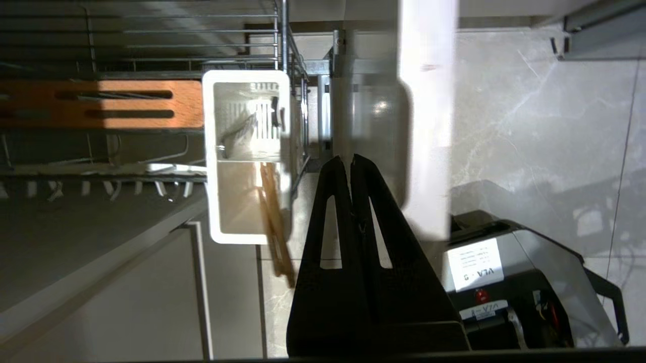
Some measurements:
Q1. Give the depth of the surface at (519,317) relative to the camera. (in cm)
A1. 72.9

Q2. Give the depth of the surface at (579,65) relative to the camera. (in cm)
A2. 78.8

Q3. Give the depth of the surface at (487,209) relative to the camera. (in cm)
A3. 88.6

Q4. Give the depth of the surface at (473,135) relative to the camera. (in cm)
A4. 83.1

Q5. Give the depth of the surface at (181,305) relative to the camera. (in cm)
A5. 43.2

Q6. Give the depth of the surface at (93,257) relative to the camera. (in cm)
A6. 30.7

